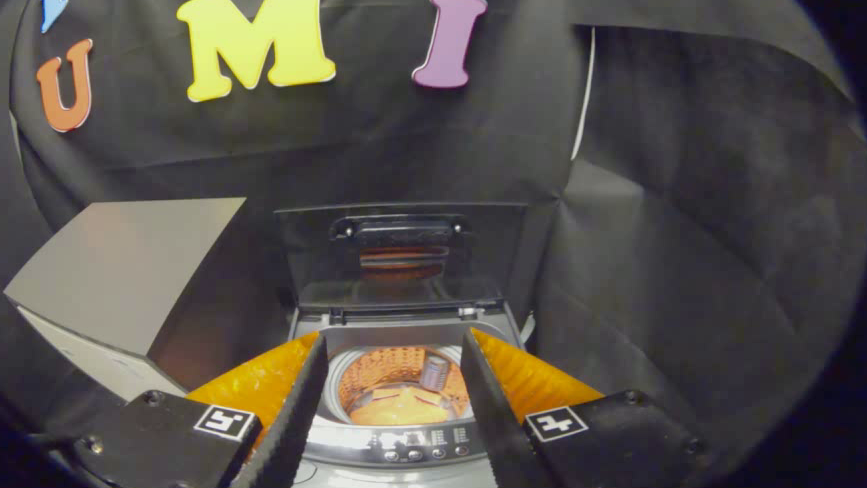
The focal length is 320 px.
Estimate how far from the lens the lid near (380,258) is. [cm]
45 cm
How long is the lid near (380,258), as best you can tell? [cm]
34 cm
